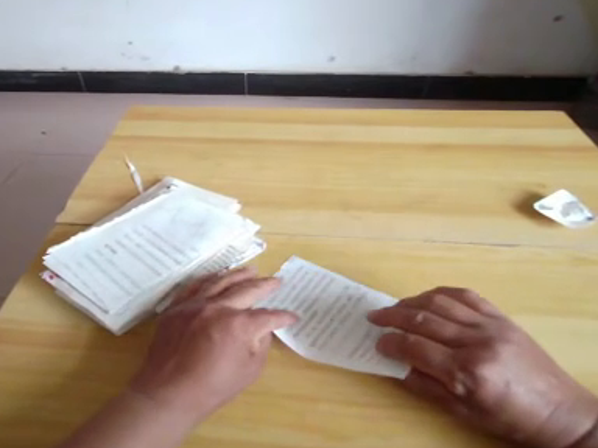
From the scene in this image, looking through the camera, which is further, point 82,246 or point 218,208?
point 218,208

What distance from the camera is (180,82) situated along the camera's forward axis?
1640 millimetres

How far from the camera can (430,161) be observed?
0.592 metres

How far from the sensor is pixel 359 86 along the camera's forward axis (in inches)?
67.90

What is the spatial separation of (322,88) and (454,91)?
0.455 m

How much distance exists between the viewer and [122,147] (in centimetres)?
58.6

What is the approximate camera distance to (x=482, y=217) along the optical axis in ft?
1.726

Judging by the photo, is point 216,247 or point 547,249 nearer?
point 216,247

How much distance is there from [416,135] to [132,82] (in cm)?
132.9

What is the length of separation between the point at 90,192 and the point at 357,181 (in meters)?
0.300

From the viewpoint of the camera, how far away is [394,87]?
5.662 ft

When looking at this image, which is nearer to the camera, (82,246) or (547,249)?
(82,246)

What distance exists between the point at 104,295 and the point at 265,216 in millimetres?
187

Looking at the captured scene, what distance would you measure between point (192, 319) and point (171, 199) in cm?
19.1

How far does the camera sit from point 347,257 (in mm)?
482

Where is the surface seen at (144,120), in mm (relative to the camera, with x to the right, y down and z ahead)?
(-213, -189, 636)

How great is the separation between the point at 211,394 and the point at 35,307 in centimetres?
18.7

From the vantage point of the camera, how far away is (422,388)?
36.4 centimetres

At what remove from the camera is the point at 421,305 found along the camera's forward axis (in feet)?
1.228

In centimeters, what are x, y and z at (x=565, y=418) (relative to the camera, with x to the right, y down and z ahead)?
(14.5, 14.1, 33.7)

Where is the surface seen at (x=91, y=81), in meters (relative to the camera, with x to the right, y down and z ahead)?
(-0.747, -0.678, 1.604)
